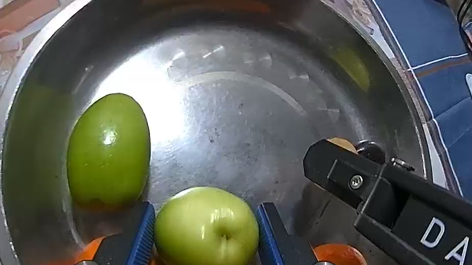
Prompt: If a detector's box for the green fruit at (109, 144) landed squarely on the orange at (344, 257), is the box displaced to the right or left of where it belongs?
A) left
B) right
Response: B

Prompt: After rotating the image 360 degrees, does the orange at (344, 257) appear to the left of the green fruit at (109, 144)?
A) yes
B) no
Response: B

